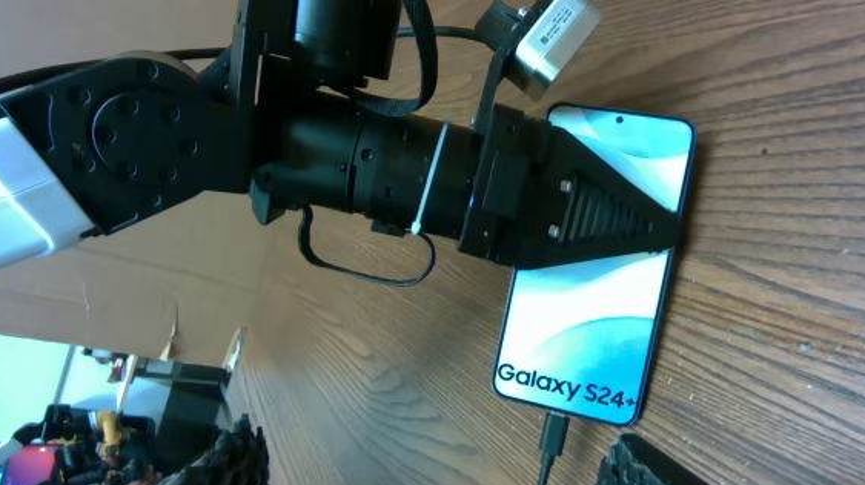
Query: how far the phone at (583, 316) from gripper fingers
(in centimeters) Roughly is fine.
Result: Roughly 18 cm.
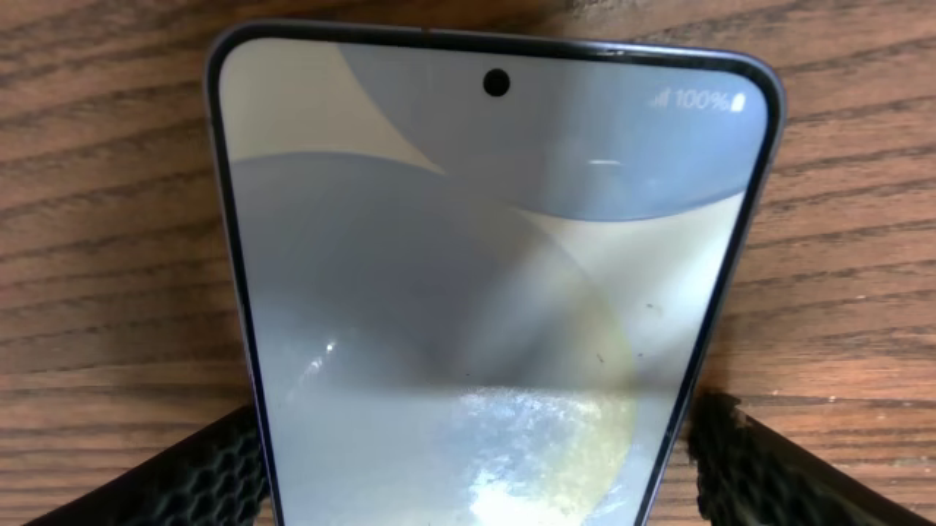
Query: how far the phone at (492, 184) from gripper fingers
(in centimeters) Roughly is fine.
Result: Roughly 5 cm.
